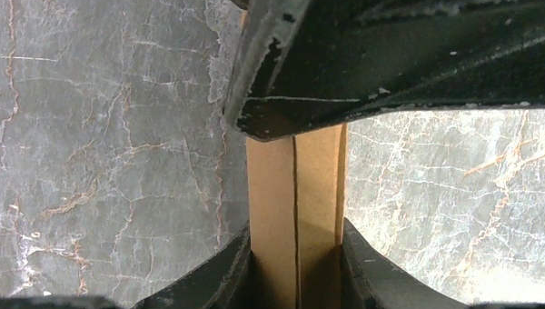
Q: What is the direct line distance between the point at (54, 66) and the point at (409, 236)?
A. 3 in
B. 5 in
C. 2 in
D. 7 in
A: D.
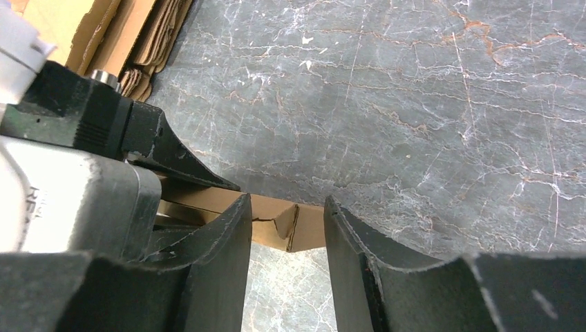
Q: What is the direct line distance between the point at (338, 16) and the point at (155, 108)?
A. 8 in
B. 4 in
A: A.
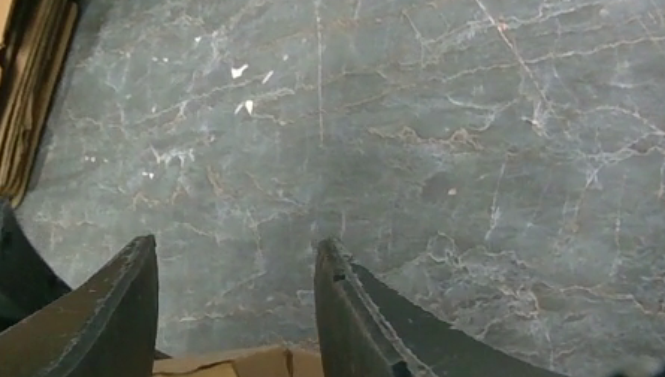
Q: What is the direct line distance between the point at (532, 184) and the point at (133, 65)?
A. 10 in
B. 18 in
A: A.
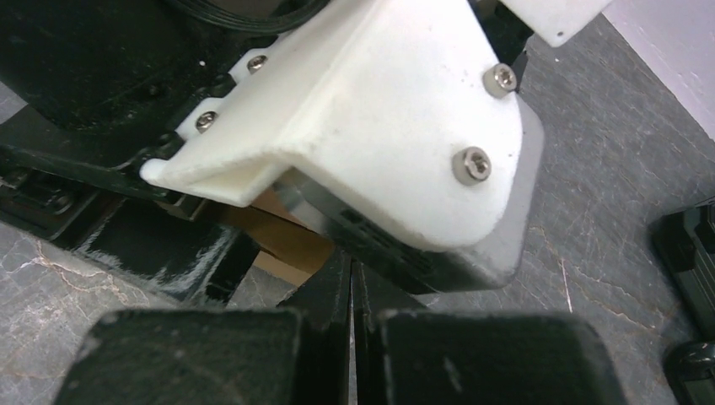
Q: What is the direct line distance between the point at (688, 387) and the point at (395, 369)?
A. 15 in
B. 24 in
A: A.
